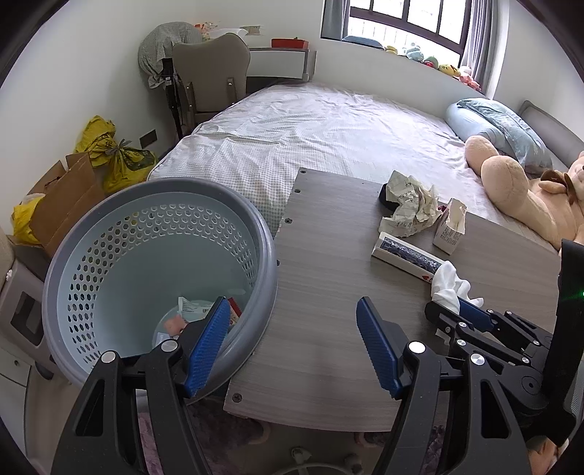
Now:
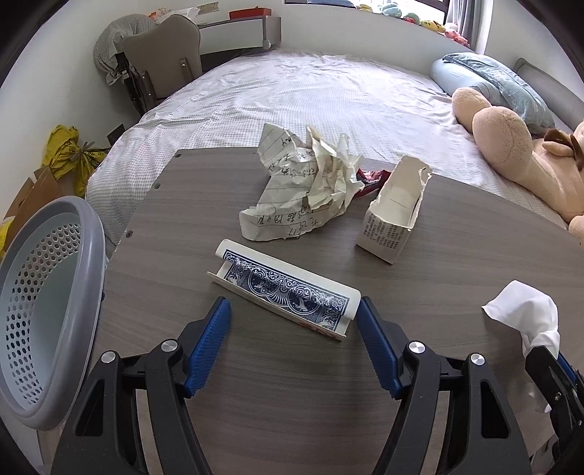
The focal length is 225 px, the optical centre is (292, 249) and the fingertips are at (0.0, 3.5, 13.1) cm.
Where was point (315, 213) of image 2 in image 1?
[417, 225]
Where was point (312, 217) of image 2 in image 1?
[415, 226]
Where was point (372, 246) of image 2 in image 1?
[443, 243]
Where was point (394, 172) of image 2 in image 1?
[450, 208]
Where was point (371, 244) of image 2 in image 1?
[442, 243]
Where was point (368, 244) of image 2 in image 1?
[441, 243]
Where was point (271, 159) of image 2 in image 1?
[399, 192]
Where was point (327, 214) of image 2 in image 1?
[424, 226]
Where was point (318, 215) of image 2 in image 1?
[419, 226]
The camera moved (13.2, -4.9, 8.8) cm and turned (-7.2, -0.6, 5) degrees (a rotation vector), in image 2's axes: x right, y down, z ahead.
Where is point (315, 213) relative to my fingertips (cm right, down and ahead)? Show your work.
Same point in image 1: (417, 225)
Lens distortion: too large to triangulate
Depth ~ 14.0 cm
Right of the camera = (x - centre x) * depth / focal length = (315 - 292) * 14.0 / 225 = 1.4 cm
Down from the camera = (y - centre y) * depth / focal length = (213 - 249) * 14.0 / 225 = -2.2 cm
Offset = (right, down, depth) - fingertips = (1.4, -2.2, 14.0) - (0.0, 3.5, 13.1) = (1.4, -5.7, 0.9) cm
Would closing now pinch that exact spot? no
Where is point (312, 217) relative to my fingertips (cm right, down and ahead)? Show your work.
Same point in image 1: (415, 226)
Lens distortion: too large to triangulate
Depth ~ 14.3 cm
Right of the camera = (x - centre x) * depth / focal length = (312 - 292) * 14.3 / 225 = 1.3 cm
Down from the camera = (y - centre y) * depth / focal length = (217 - 249) * 14.3 / 225 = -2.0 cm
Offset = (right, down, depth) - fingertips = (1.3, -2.0, 14.3) - (0.0, 3.5, 13.1) = (1.3, -5.5, 1.2) cm
Would closing now pinch that exact spot? no
